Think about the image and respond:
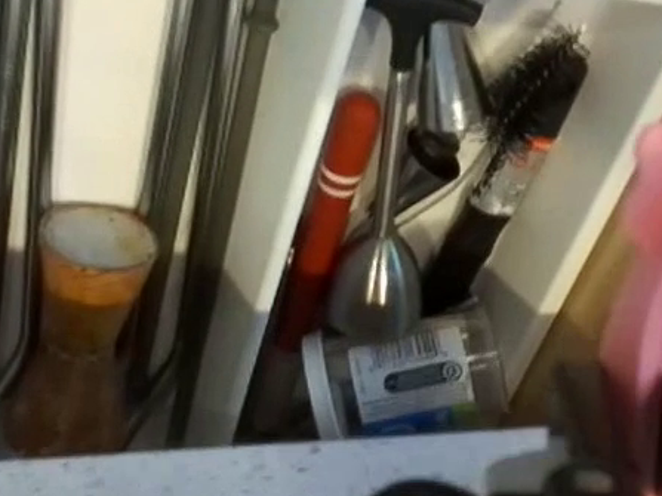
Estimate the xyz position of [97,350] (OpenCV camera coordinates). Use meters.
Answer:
(-0.084, 0.038, 0.403)

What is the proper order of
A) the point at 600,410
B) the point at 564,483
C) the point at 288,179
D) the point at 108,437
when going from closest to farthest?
the point at 564,483
the point at 600,410
the point at 288,179
the point at 108,437

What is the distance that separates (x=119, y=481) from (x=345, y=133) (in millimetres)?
151

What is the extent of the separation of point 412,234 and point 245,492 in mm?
160

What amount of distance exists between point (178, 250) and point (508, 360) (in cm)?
14.4

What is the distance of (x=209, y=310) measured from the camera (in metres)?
0.435

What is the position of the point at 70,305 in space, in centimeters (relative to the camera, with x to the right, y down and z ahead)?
(-8.9, 2.0, 38.3)

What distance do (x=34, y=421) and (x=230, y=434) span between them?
0.078 metres

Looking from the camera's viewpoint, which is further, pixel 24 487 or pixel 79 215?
pixel 79 215

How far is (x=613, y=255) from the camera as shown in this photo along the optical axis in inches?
16.45

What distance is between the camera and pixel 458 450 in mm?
345

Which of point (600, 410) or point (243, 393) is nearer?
point (600, 410)

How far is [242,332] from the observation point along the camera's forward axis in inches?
16.74

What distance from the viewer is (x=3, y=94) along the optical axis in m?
0.348

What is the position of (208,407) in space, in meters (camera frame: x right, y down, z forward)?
(-0.051, 0.067, 0.457)

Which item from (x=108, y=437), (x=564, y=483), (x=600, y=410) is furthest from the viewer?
(x=108, y=437)

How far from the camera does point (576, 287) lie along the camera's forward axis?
1.421 feet

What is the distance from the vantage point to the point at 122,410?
1.436ft

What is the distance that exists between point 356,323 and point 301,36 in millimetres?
131

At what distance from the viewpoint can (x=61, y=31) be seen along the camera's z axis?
1.126ft

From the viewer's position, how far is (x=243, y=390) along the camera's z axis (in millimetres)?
443

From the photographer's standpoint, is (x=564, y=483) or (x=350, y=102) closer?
(x=564, y=483)

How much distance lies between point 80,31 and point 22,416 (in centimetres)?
16.1
